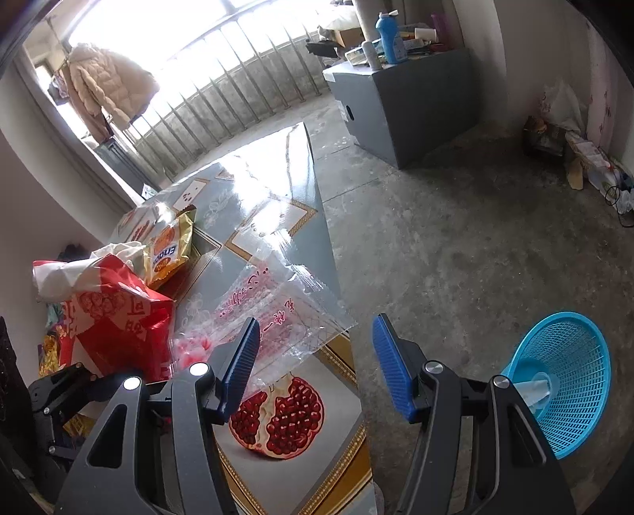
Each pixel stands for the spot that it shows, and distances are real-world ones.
**Question:** Distance from the spot at <455, 327> to the spot at <227, 197>? Round it.
**Answer:** 0.56m

**Question:** distance from the spot at <317, 61> to the spot at <393, 303>? Round it.
**Answer:** 2.04m

**Question:** Give me the range from the camera to the spot at <227, 197>. Round it.
**Answer:** 0.27m

